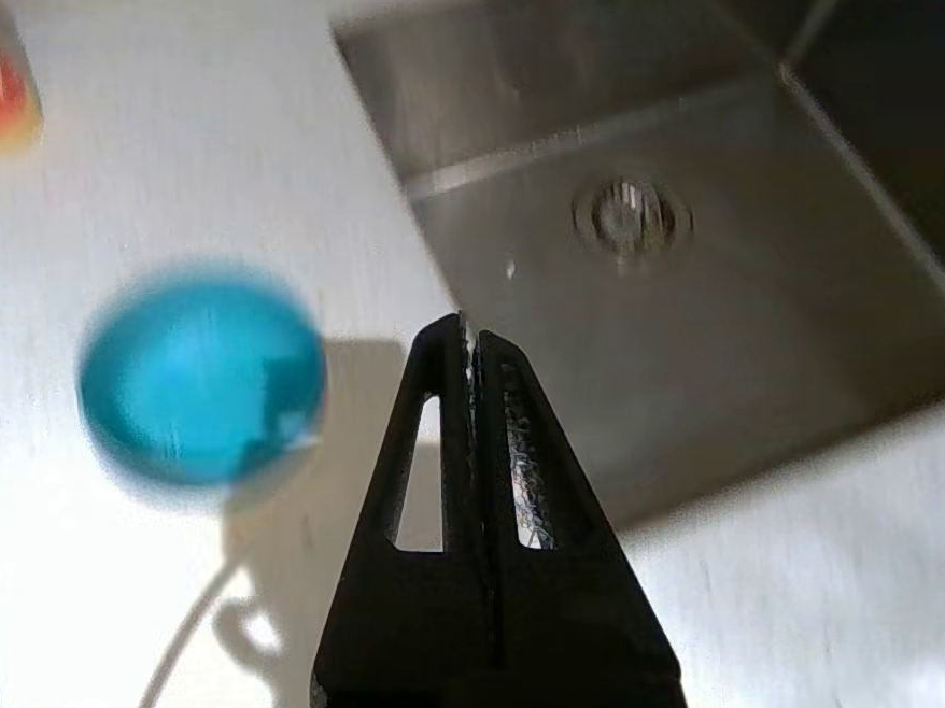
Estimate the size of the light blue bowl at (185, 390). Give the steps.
Actual size: about 12.2 cm
Opposite edges: (99, 442), (307, 318)
Apparent size = sqrt((307 - 99)^2 + (442 - 318)^2) = 242 px
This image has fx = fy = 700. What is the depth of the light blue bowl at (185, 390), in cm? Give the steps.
Distance = focal length * actual size / apparent size = 700 * 12.2 / 242 = 35.3 cm
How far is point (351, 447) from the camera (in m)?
0.382
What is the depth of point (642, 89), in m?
0.692
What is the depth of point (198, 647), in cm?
34.5
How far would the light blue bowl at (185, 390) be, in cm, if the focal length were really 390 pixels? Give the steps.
Distance = focal length * actual size / apparent size = 390 * 12.2 / 242 = 19.7 cm
